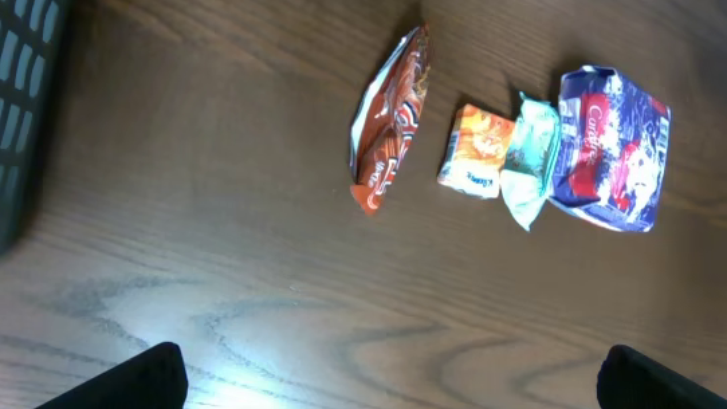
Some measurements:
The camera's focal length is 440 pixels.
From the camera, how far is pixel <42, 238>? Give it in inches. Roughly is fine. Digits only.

13

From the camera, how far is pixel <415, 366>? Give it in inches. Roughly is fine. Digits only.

16

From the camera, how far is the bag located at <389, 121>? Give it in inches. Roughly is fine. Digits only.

15

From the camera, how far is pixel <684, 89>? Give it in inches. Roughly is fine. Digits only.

19

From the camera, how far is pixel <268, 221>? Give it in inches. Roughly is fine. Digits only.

15

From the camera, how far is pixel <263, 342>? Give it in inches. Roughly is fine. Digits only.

15

